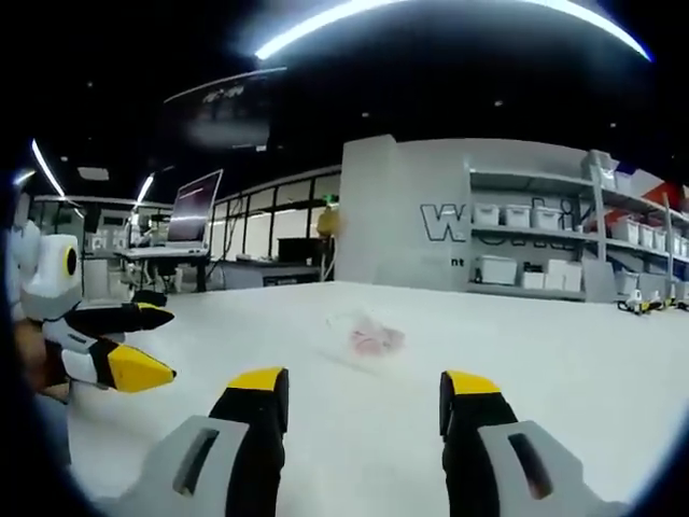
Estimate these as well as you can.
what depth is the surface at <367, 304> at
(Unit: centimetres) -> Roughly 65.5 centimetres.
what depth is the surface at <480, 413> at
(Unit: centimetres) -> Roughly 6.3 centimetres.
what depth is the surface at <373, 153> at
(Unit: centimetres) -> Roughly 284.3 centimetres.
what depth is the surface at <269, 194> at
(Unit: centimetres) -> Roughly 450.0 centimetres.
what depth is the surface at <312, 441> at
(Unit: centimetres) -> Roughly 12.6 centimetres.
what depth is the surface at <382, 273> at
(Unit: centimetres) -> Roughly 143.7 centimetres.
